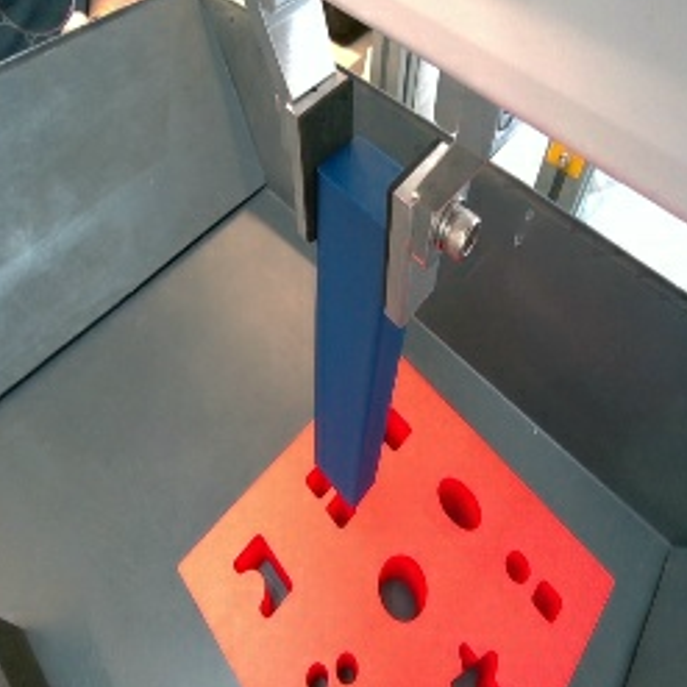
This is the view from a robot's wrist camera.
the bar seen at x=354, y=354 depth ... 7 inches
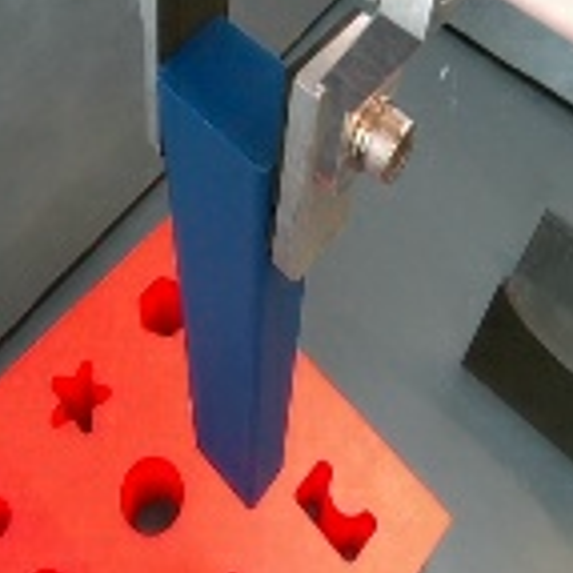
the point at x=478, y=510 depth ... 16 inches
